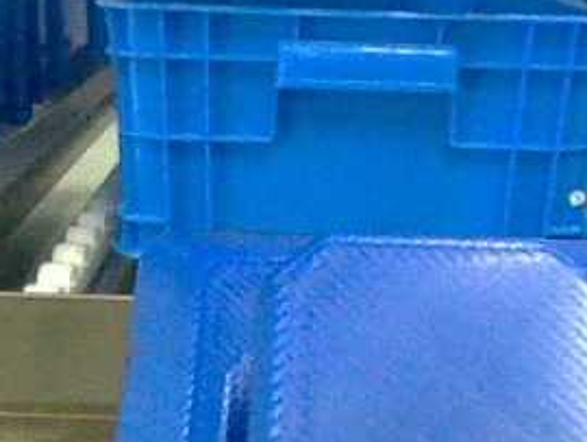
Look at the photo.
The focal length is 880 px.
Would you say the point at (533, 340) is behind the point at (266, 207), depth-wise, from the camera's view?
A. No
B. Yes
A
Which object lies further away from the lens, the point at (483, 421) or the point at (377, 107)?
A. the point at (377, 107)
B. the point at (483, 421)
A
How far into the scene is the point at (301, 133), counting from the camera?
A. 0.765 m
B. 1.108 m
C. 0.529 m
D. 1.605 m
C
Work out which of the point at (59, 144) and the point at (246, 277) is closer to the camera.
A. the point at (59, 144)
B. the point at (246, 277)
B
Straight-line distance, the point at (59, 144) to the point at (483, 421)?
A. 2.678 m
B. 0.785 m
C. 1.450 m
B
